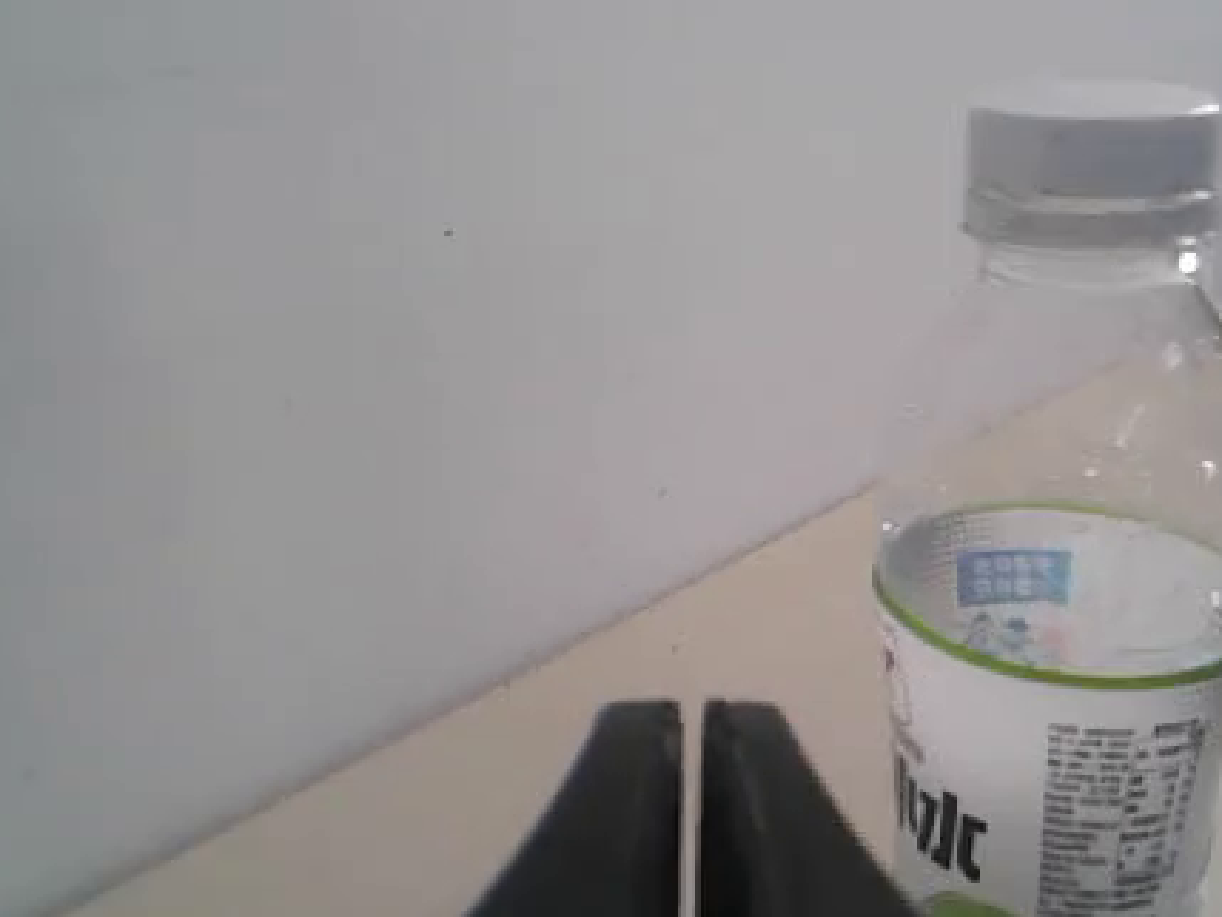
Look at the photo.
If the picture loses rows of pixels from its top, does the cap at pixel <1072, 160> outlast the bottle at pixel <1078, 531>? no
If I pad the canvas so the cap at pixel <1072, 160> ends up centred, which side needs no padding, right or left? left
